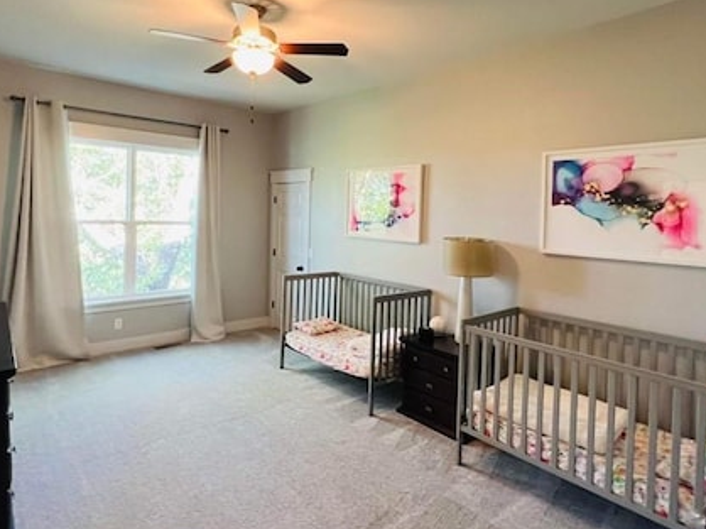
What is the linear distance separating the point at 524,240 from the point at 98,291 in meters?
3.90

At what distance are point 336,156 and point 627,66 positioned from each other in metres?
2.69

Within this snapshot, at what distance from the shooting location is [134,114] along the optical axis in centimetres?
441

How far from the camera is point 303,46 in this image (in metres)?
2.42

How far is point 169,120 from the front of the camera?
15.2ft

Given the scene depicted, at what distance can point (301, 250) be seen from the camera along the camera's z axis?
527 centimetres

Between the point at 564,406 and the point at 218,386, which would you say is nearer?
the point at 564,406

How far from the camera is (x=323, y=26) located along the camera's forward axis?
277 cm

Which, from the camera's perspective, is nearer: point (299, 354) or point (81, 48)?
point (81, 48)

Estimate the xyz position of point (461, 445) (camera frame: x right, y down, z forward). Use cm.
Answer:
(65, 106, 293)

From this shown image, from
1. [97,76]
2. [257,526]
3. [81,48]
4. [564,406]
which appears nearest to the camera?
[257,526]

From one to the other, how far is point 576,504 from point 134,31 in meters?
3.78

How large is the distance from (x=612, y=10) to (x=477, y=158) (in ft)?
4.04

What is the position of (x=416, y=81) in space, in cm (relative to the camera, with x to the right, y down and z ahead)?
(53, -156, 383)

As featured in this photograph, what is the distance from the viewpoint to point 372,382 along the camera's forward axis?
136 inches

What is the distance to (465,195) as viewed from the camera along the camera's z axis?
11.7 feet

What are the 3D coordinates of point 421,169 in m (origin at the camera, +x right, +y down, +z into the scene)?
(0.57, -0.80, 3.84)

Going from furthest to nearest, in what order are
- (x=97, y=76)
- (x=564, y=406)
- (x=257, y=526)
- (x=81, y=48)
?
(x=97, y=76)
(x=81, y=48)
(x=564, y=406)
(x=257, y=526)

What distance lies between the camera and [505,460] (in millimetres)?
2934

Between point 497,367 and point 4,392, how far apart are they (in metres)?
2.33

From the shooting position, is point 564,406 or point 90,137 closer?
point 564,406

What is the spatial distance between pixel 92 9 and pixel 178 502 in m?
2.76

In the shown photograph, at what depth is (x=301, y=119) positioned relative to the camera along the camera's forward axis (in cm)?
509
